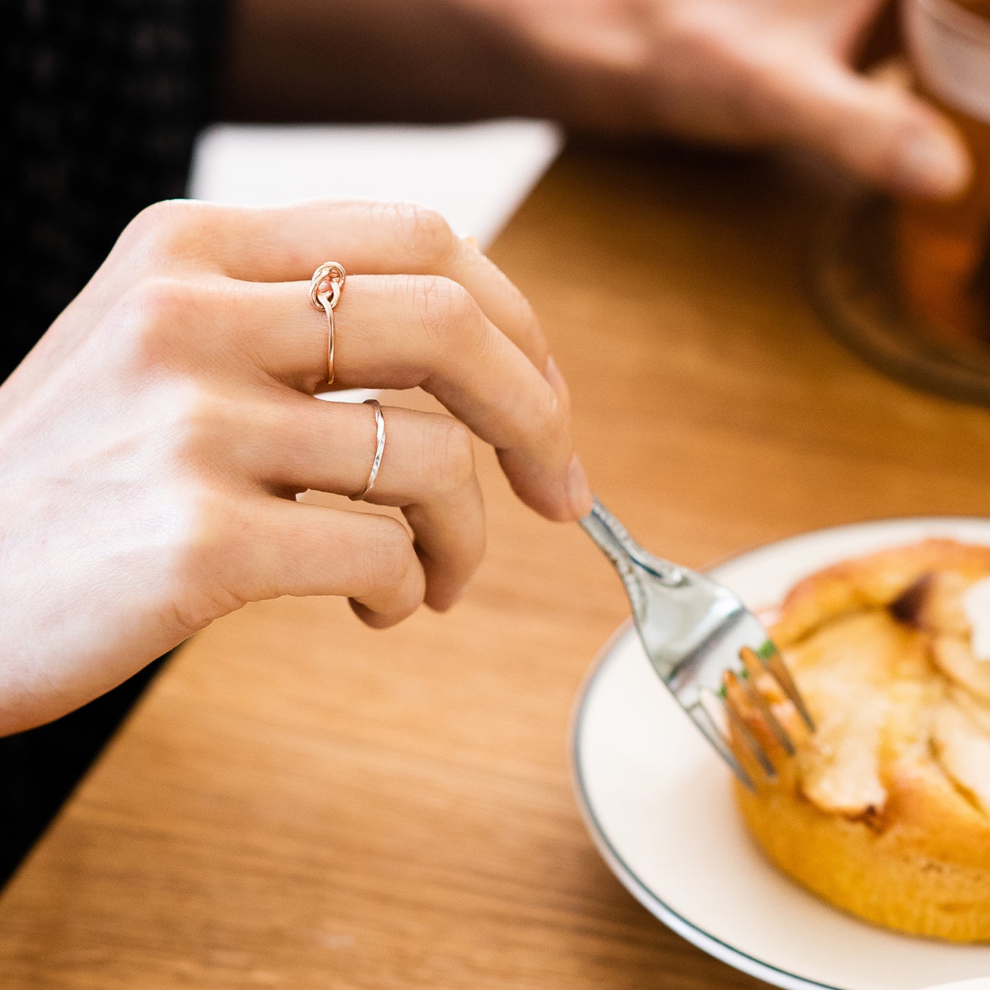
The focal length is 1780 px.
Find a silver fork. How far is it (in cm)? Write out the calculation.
Location: (700, 642)
Edges: (595, 500), (789, 753)
Span in pixels = sqrt((789 - 595)^2 + (753 - 500)^2) = 319 px
Physical span ≈ 5.6 cm
Depth = focal length * physical span / span in pixels = 1780 * 5.6 / 319 = 31.2 cm
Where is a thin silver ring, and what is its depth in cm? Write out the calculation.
Location: (376, 451)
Edges: (358, 501), (380, 403)
Span in pixels = sqrt((380 - 358)^2 + (501 - 403)^2) = 100 px
Physical span ≈ 1.7 cm
Depth = focal length * physical span / span in pixels = 1780 * 1.7 / 100 = 30.3 cm
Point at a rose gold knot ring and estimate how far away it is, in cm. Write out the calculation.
Location: (328, 302)
Edges: (328, 262), (329, 384)
Span in pixels = sqrt((329 - 328)^2 + (384 - 262)^2) = 122 px
Physical span ≈ 2.1 cm
Depth = focal length * physical span / span in pixels = 1780 * 2.1 / 122 = 30.6 cm
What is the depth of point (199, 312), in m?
0.298
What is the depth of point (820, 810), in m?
0.296
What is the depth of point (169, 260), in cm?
31.1
